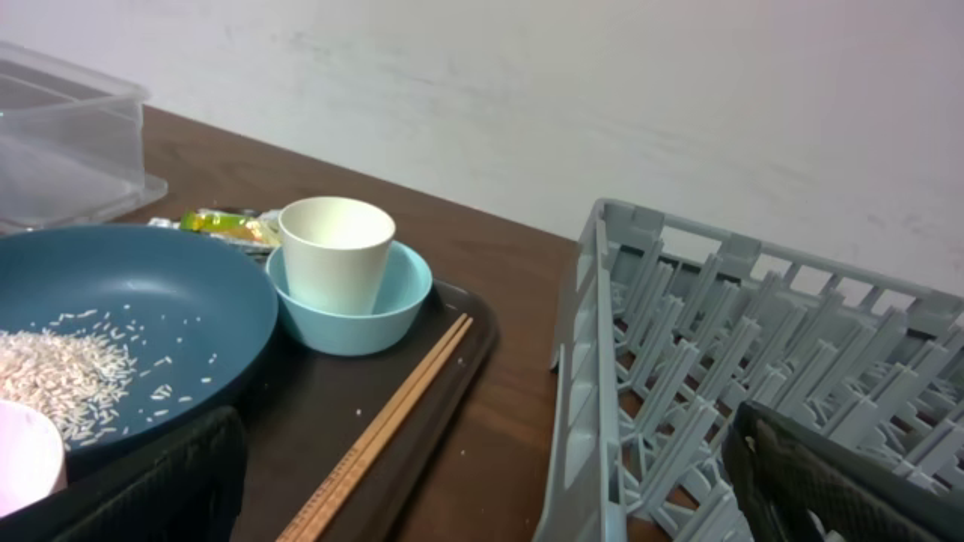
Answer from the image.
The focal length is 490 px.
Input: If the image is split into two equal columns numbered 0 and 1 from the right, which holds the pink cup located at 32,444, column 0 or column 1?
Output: column 1
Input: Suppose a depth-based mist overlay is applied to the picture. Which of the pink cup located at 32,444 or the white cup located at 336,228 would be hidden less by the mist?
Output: the pink cup
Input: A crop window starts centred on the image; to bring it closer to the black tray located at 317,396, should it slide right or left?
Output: left
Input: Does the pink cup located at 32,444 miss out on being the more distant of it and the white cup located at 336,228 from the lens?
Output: yes
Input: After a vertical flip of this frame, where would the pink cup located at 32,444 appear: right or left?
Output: left
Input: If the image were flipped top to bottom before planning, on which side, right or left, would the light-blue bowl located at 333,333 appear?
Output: left
